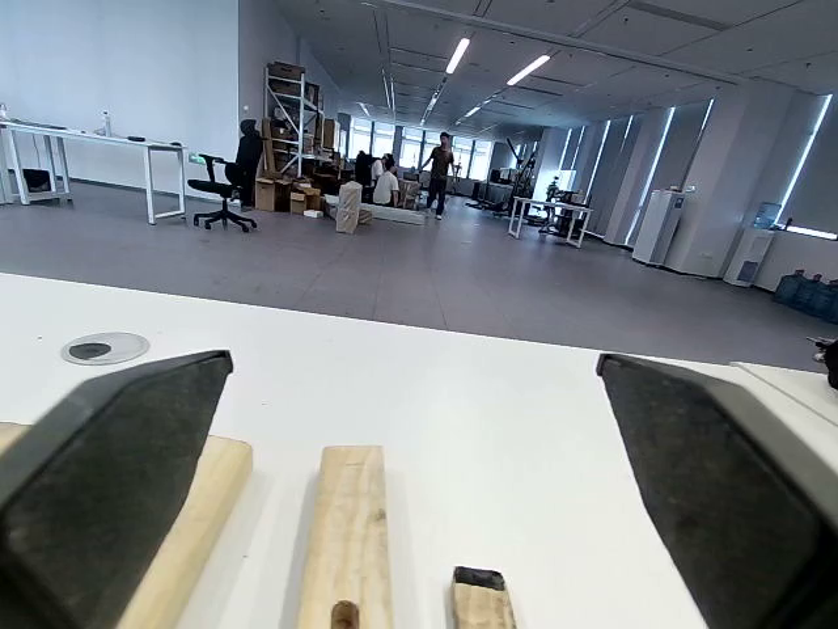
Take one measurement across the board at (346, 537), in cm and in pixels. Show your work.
True size ≈ 3.3 cm
Endpoints: (309, 537), (386, 537)
Size in pixels = 386 − 309 = 77 px
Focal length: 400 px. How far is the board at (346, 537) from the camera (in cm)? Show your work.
Depth = focal length × true size ÷ size in pixels = 400 × 3.3 ÷ 77 = 17.1 cm
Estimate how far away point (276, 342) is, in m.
0.374
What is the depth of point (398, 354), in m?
0.392
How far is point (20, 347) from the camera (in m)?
0.298
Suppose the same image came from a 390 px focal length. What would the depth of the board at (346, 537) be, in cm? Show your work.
Depth = focal length × true size ÷ size in pixels = 390 × 3.3 ÷ 77 = 16.7 cm
